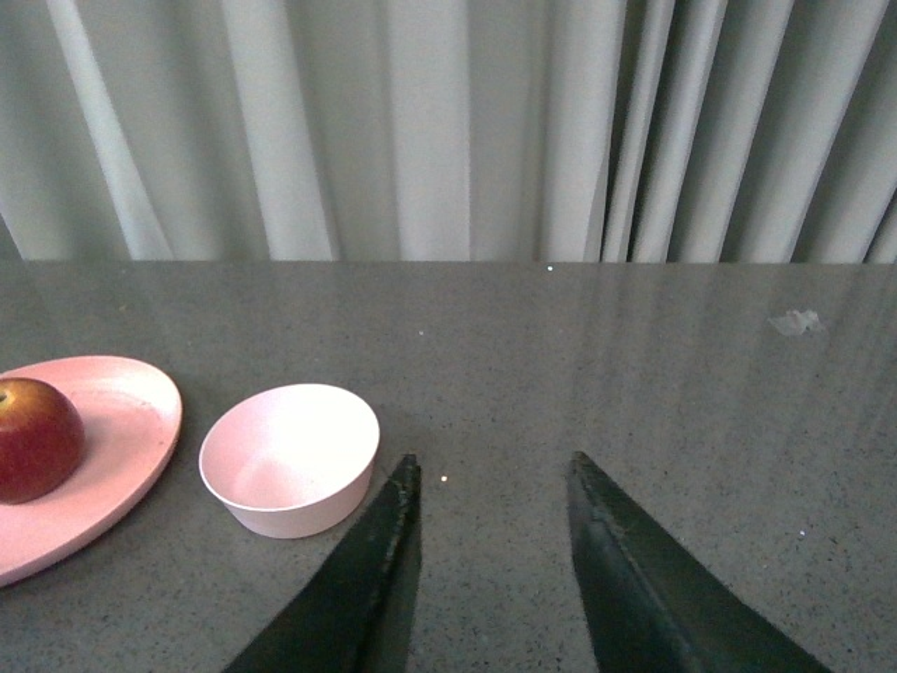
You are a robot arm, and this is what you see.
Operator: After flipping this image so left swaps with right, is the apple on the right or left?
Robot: right
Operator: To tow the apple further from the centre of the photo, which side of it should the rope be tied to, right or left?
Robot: left
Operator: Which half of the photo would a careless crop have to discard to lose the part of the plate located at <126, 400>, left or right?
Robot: left
